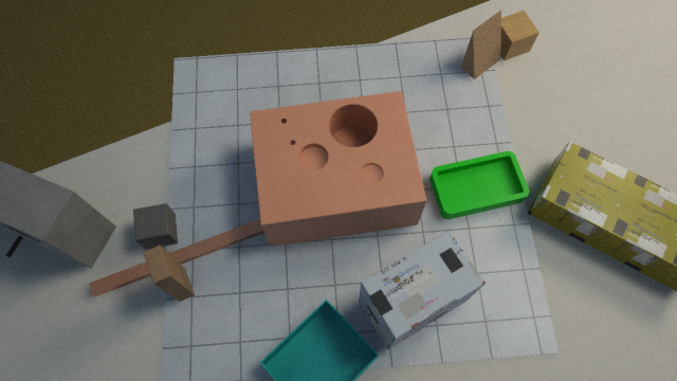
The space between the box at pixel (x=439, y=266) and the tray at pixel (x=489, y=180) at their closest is 48 mm.
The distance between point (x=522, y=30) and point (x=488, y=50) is 52 mm.
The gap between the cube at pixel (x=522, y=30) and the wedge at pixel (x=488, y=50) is 5 mm.
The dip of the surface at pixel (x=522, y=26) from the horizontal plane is 0°.
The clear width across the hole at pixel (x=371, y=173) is 26 mm.
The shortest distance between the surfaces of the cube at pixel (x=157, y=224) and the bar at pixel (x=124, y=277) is 10 mm.
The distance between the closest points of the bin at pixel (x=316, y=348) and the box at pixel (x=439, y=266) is 14 mm.
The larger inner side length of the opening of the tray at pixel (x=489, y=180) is 92 mm.
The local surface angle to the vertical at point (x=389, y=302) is 90°.
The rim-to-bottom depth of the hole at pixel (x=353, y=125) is 51 mm.
